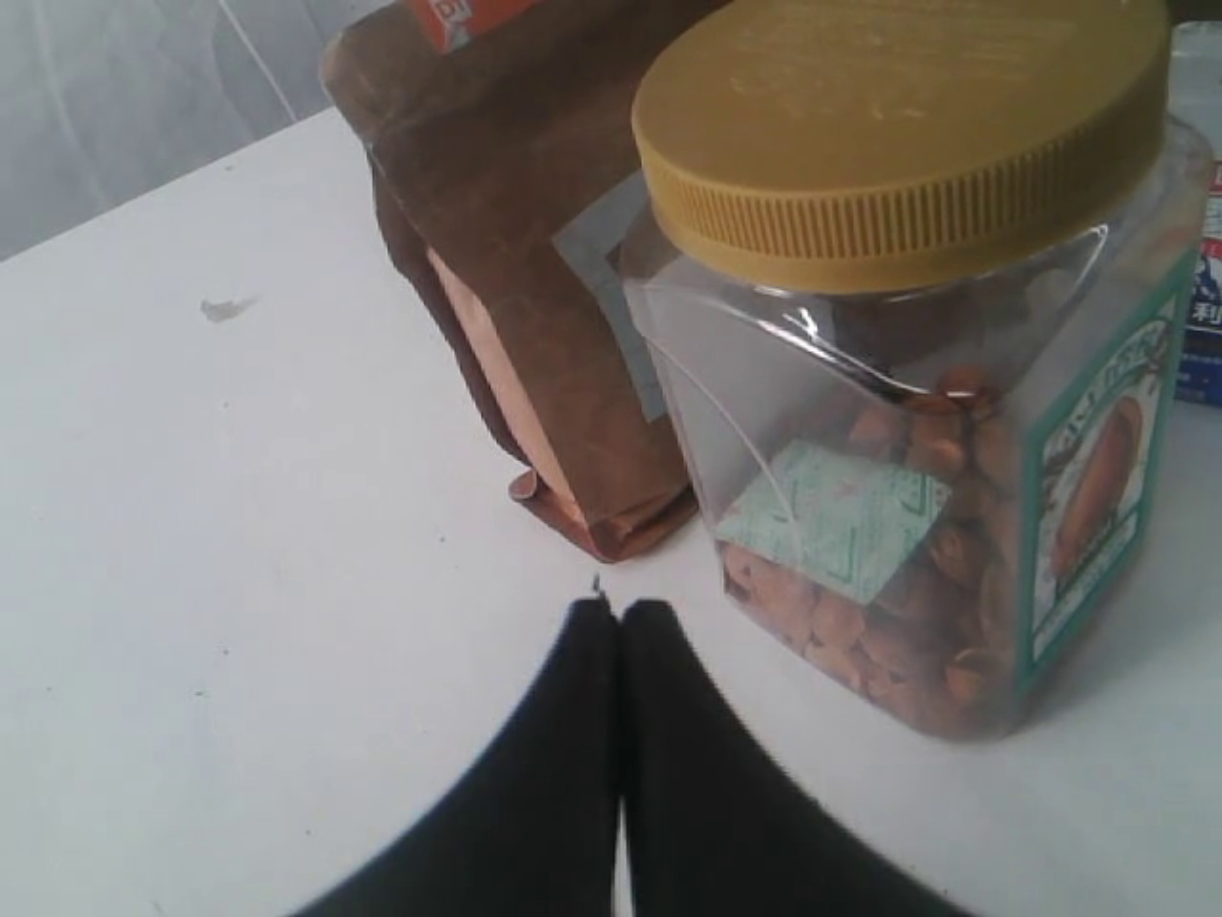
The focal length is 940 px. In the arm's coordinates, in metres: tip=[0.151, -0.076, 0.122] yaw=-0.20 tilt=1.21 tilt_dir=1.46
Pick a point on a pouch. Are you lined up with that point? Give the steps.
Pouch: at (516, 249)
Going straight down, the gripper lands: below the image
Offset right in the image ≈ -0.031 m
Offset up in the image ≈ 0.140 m
Image right, in the arm's axes = (cos(yaw), sin(yaw)) = (cos(-0.20), sin(-0.20)) = (0.980, -0.199)
Image up, in the arm's axes = (-sin(yaw), cos(yaw)) = (0.199, 0.980)
Move = offset right × image right + offset up × image up = -0.031 × (0.980, -0.199) + 0.140 × (0.199, 0.980) = (-0.003, 0.143) m
New position = tip + move = (0.151, -0.076) + (-0.003, 0.143) = (0.148, 0.067) m
Length of the move = √((-0.003)² + 0.143²) = 0.143 m
Lined up (within 0.02 m)? 0.143 ≥ 0.02, so no
